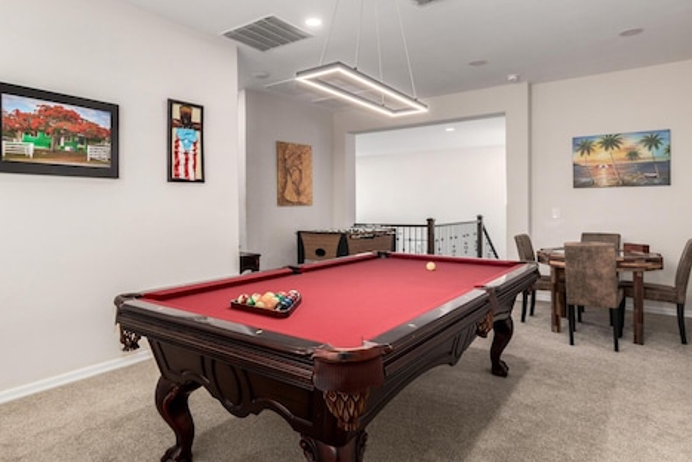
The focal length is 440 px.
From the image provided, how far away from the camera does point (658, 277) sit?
5.28 m

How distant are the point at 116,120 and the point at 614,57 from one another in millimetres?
4957

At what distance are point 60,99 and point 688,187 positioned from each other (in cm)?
617

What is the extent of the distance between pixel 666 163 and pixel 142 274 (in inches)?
221

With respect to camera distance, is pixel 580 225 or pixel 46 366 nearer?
pixel 46 366

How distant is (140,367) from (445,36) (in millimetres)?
3907

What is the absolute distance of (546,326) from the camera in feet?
14.9

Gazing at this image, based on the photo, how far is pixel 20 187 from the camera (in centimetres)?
282

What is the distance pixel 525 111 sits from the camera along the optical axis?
222 inches

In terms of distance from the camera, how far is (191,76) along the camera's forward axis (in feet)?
12.6

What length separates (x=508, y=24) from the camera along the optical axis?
3.84 metres

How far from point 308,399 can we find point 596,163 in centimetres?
524

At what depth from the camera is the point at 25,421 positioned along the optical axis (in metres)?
2.56

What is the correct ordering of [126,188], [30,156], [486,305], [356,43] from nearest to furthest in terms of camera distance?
[486,305] < [30,156] < [126,188] < [356,43]

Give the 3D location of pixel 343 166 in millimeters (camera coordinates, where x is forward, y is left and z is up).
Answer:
(7139, 61, 1065)

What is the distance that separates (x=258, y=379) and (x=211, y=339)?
0.74 ft

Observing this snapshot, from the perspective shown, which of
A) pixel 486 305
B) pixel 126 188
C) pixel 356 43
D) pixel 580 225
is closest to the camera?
pixel 486 305

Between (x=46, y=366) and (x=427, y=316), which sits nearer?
(x=427, y=316)

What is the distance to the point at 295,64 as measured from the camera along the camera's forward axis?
482cm

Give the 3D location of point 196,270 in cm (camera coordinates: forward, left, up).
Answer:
(397, 137, -35)

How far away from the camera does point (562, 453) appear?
89.1 inches

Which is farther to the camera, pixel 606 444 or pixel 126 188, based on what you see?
pixel 126 188

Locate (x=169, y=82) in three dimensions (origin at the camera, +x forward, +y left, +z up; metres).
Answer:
(3.67, 1.52, 1.29)
